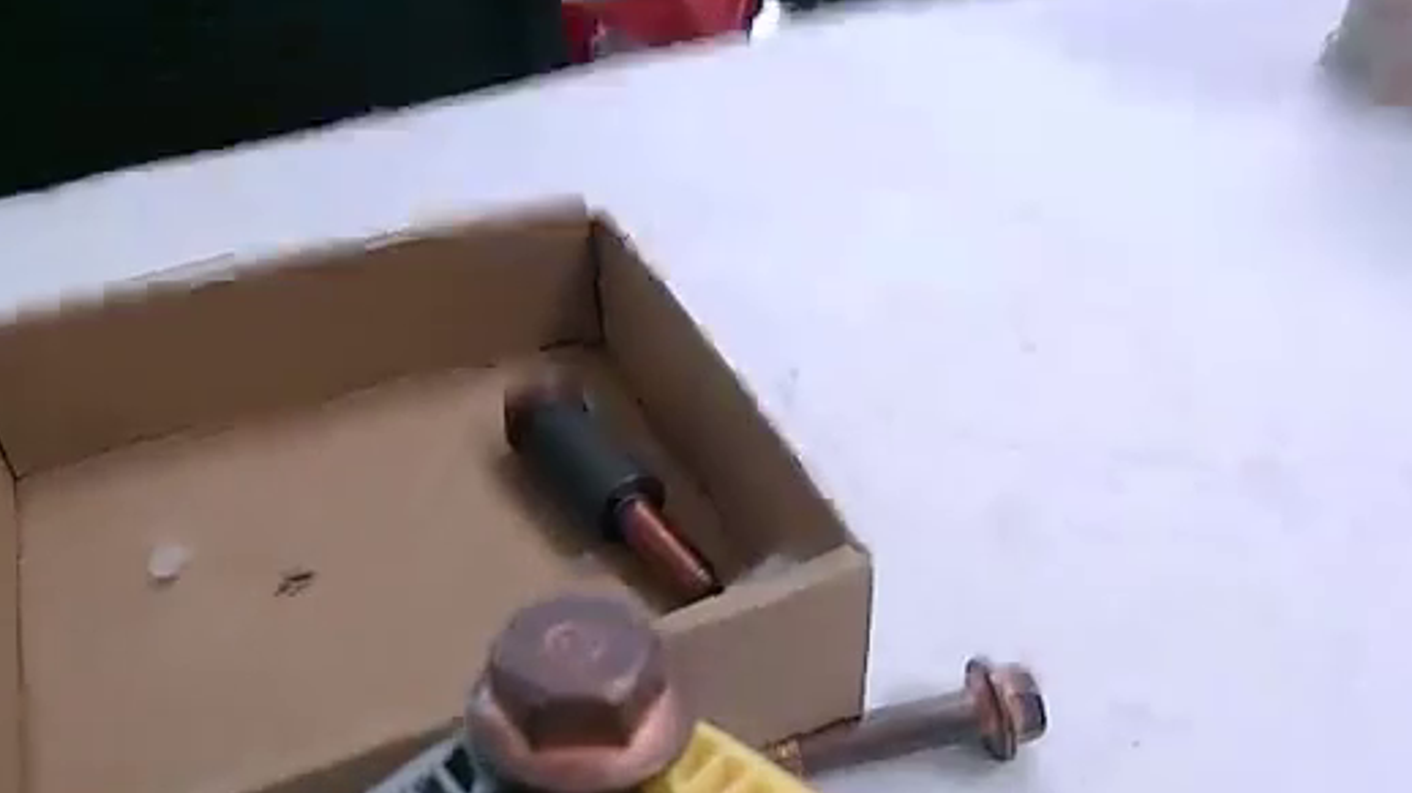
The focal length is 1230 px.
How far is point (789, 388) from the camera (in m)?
0.293
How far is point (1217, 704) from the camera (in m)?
0.228
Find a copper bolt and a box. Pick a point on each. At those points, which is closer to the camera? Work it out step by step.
Copper bolt: at (576, 715), depth ≈ 11.0 cm
Box: at (115, 731), depth ≈ 24.4 cm
Comparison: 11.0 < 24.4
Closer: copper bolt
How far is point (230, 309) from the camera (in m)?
0.288
